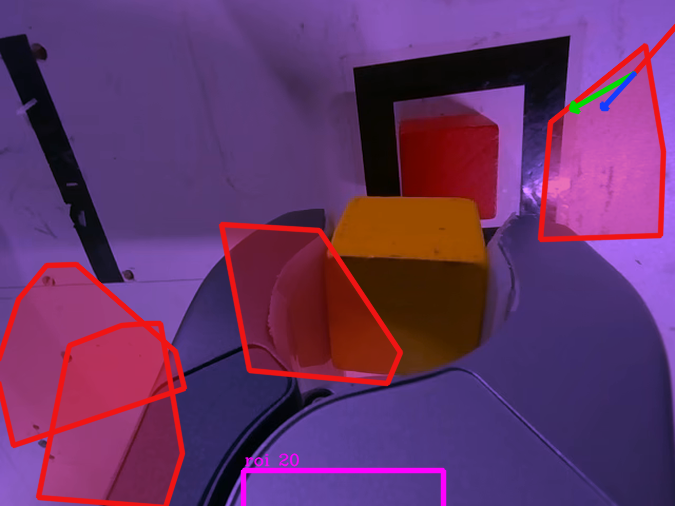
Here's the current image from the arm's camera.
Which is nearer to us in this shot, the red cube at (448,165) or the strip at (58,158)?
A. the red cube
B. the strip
A
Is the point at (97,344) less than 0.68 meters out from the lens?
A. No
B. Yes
B
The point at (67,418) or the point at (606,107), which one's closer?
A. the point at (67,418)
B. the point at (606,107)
B
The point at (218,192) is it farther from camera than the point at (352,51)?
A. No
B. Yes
B
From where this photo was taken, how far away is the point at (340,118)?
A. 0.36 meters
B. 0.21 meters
B
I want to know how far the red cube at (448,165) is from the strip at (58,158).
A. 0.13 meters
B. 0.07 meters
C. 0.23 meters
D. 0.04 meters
C
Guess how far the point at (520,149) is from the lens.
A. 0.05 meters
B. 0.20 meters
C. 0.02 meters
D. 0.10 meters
B
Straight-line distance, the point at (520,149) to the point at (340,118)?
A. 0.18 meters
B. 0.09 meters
B
